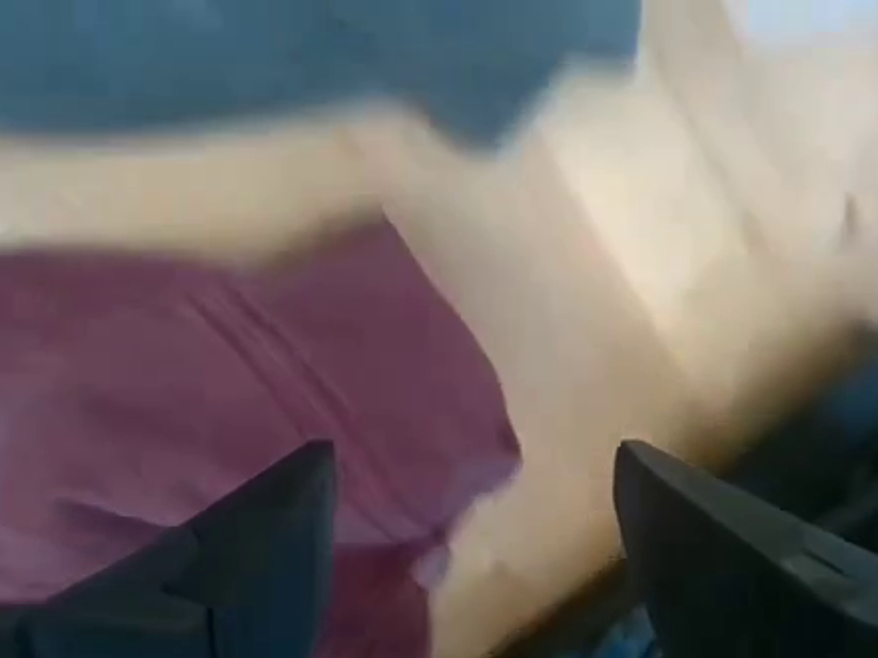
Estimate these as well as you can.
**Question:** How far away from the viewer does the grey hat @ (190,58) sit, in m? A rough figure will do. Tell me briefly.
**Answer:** Maybe 0.18 m.

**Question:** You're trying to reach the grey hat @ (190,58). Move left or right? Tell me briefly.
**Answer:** The grey hat @ (190,58)? left.

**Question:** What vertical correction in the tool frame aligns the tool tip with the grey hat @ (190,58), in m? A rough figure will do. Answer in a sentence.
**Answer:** You'd move 0.07 m up.

